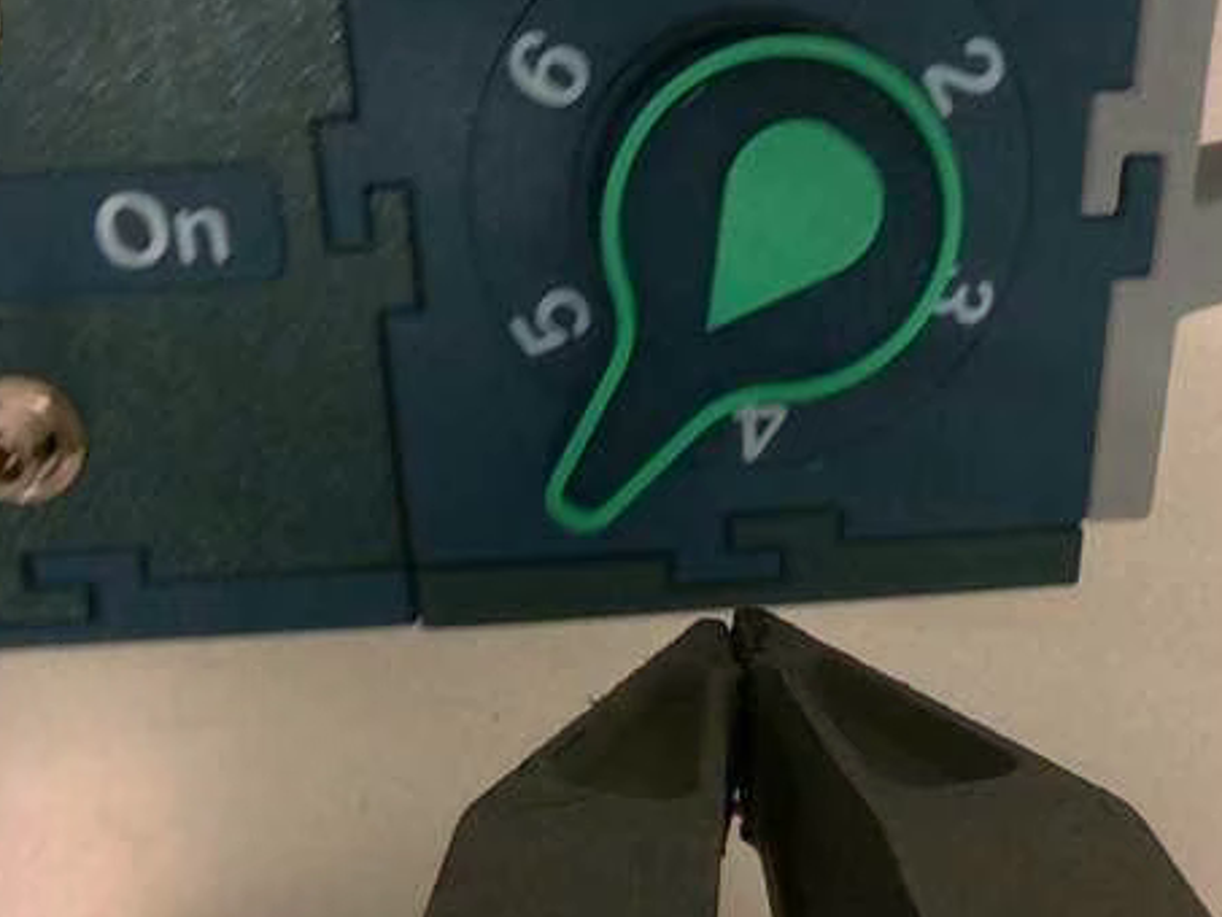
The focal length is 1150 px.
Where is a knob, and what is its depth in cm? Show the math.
Position in the image: (783, 289)
Opposite edges: (601, 265), (925, 325)
Size in the image = √((925 - 601)² + (325 - 265)²) = 330 px
True size ≈ 3.8 cm
Depth = focal length · true size / size in the image = 1150 · 3.8 / 330 = 13.2 cm
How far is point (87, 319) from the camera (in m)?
0.15
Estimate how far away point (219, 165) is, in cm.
14.2
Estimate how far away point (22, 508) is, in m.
0.16
